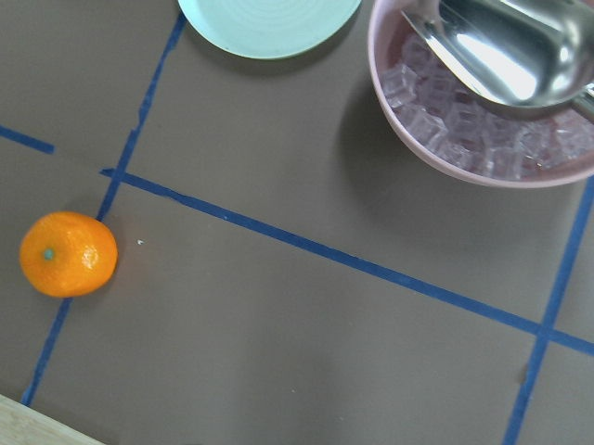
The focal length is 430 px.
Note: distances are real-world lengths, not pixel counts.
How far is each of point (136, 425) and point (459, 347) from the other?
0.958 feet

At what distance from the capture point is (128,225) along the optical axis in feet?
1.326

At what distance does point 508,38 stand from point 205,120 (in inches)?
10.23

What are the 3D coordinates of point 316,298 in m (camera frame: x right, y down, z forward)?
(0.017, 0.068, 0.379)

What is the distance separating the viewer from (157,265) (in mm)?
397

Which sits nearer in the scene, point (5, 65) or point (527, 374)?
point (527, 374)

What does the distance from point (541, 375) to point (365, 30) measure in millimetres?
340

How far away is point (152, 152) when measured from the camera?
0.409 m

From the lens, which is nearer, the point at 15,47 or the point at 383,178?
the point at 383,178

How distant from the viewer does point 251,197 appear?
39.5 cm

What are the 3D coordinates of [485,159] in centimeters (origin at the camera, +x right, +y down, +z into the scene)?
(14.2, -4.6, 32.4)

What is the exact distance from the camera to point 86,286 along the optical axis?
372 millimetres

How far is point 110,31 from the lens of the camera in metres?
0.427

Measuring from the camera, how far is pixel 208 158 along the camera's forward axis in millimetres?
403

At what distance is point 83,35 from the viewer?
42.9 centimetres

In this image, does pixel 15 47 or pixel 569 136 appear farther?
pixel 15 47

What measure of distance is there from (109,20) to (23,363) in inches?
13.50

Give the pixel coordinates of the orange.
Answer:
(70, 255)
